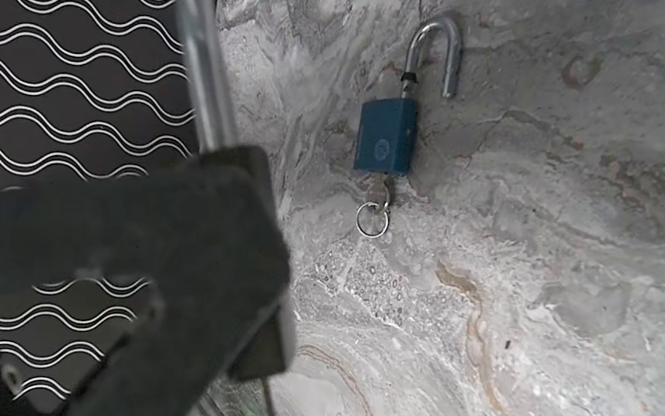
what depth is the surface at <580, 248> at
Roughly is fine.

That's 19cm.

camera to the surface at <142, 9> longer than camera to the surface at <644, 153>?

Yes

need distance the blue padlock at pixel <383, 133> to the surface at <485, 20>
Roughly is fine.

Best guess: 7cm.

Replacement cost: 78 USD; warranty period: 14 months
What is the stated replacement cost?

78 USD

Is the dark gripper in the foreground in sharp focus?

No, it is blurred

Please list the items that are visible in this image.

Padlock, key, metal ring, gripper, marbled surface, wavy-patterned surface

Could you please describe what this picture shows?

An open blue padlock with a key and ring rests on a grey marbled surface, beside a dark surface with white wavy lines and a dark gripper in the foreground.

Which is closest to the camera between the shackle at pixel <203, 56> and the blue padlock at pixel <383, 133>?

The shackle is closer.

